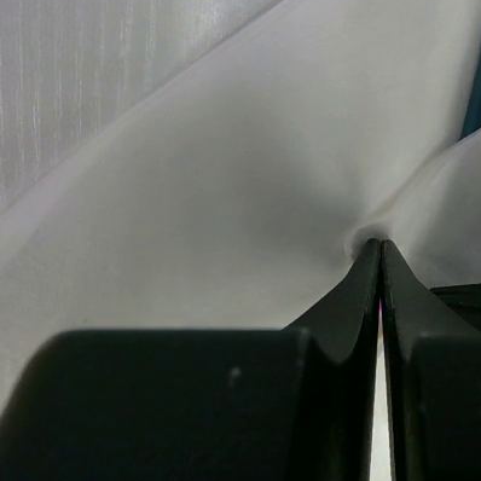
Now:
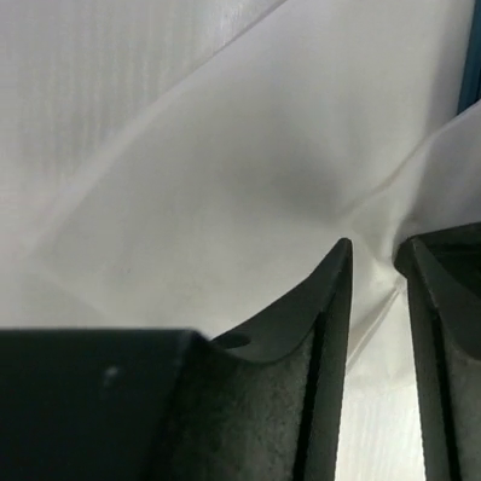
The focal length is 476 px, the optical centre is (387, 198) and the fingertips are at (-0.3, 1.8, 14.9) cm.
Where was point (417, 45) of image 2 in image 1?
[424, 56]
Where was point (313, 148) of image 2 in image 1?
[305, 168]
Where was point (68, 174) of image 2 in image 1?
[4, 208]
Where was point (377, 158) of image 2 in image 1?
[377, 179]
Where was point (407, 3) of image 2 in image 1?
[415, 8]
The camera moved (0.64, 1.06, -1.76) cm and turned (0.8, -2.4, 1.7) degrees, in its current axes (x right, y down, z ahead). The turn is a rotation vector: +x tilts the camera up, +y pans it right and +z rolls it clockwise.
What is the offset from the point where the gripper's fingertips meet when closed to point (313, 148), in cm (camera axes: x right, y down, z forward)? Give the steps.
In image 1: (305, 168)
Lens distortion: small
Without the rotation = (305, 168) rotated by (-0.8, 2.4, -1.7) degrees = (325, 177)
Shift in y = 177 - 148 = 29 px
Pixels from centre = 177 - 198 = -21 px
Depth = (focal length * move down - pixels from centre * move ahead) / shift = (476 * 1.06 - (-21) * (-1.76)) / 29 = (504.56 - 36.96) / 29 = 467.6 / 29 = 16.1 cm
Right of the camera = (x - centre x) * depth / focal length = (313 - 387) * 16.1 / 476 = -2.5 cm
Down from the camera = (y - centre y) * depth / focal length = (148 - 198) * 16.1 / 476 = -1.7 cm
From the fingertips = (right, down, depth) - fingertips = (-2.5, -1.7, 16.1) - (-0.3, 1.8, 14.9) = (-2.2, -3.5, 1.2) cm
Between the fingers? no
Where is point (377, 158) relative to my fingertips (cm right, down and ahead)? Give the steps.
In image 1: (377, 179)
Lens distortion: small
Without the rotation = (377, 179) rotated by (-0.8, 2.4, -1.7) degrees = (396, 186)
Shift in y = 186 - 158 = 28 px
Pixels from centre = 186 - 198 = -12 px
Depth = (focal length * move down - pixels from centre * move ahead) / shift = (476 * 1.06 - (-12) * (-1.76)) / 28 = (504.56 - 21.12) / 28 = 483.44 / 28 = 17.3 cm
Right of the camera = (x - centre x) * depth / focal length = (377 - 387) * 17.3 / 476 = -0.4 cm
Down from the camera = (y - centre y) * depth / focal length = (158 - 198) * 17.3 / 476 = -1.5 cm
From the fingertips = (right, down, depth) - fingertips = (-0.4, -1.5, 17.3) - (-0.3, 1.8, 14.9) = (-0.1, -3.3, 2.4) cm
Between the fingers? no
